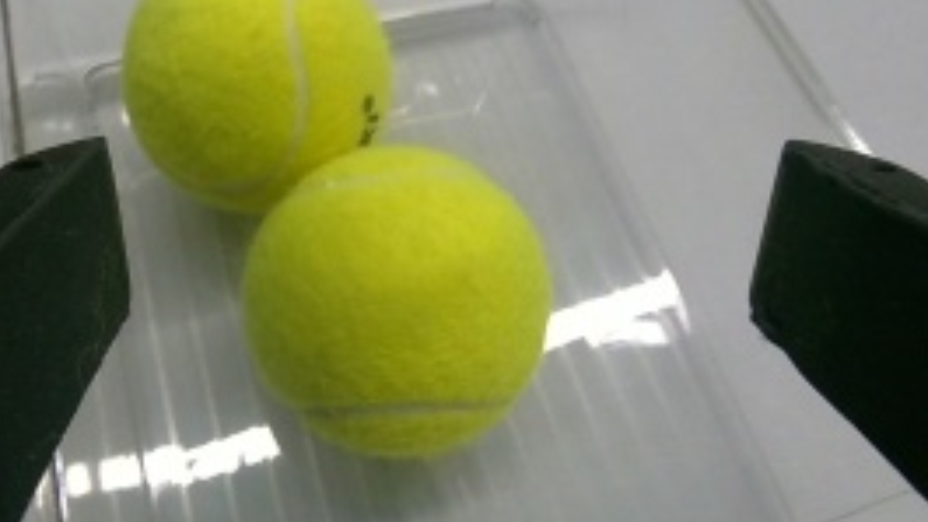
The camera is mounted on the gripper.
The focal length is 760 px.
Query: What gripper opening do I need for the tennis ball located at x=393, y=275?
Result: 2.5 in.
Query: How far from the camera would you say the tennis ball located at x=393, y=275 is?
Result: 5.7 in.
